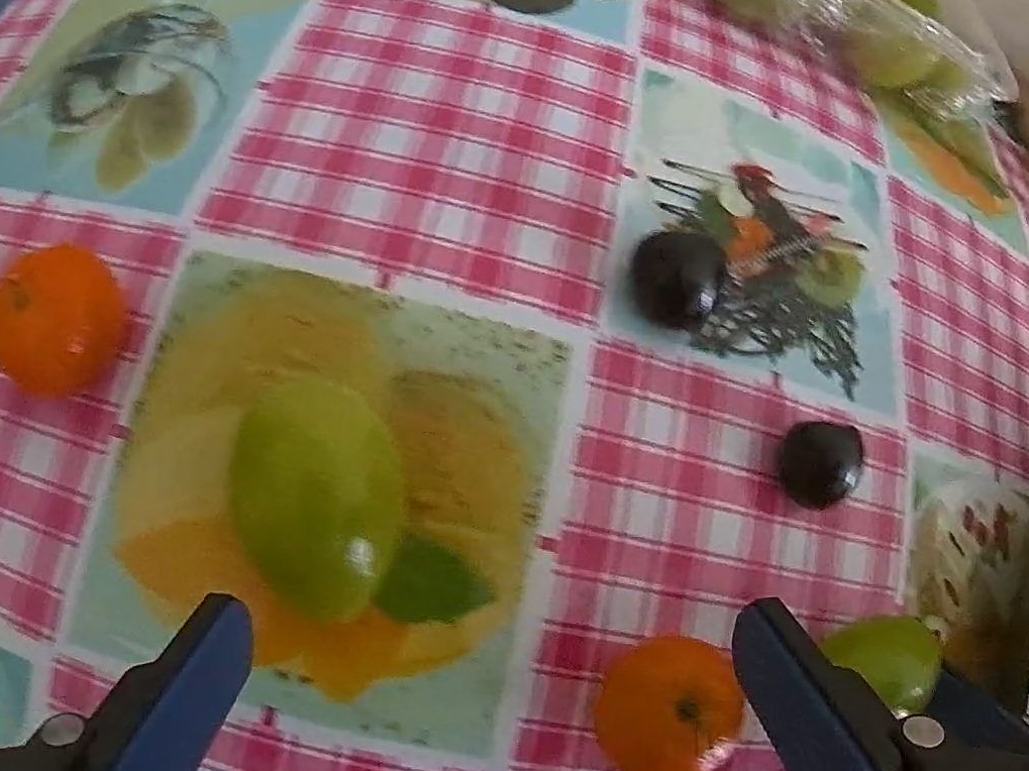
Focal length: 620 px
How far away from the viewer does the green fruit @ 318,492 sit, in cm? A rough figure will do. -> Close to 12 cm.
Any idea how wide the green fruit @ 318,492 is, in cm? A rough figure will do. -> Around 4 cm across.
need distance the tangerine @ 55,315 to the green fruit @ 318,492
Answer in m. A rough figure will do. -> I'd say 0.08 m.
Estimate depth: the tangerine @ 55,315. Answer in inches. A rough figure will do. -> Roughly 5 in from the viewpoint.
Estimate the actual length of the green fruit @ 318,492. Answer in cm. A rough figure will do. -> I'd guess 5 cm.
